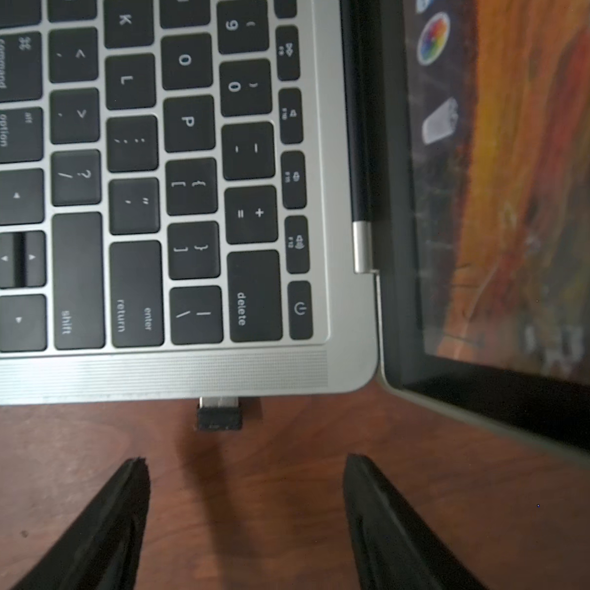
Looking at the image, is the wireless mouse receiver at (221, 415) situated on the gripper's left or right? Left.
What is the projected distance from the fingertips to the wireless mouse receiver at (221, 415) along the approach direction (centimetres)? Roughly 1.7 centimetres.
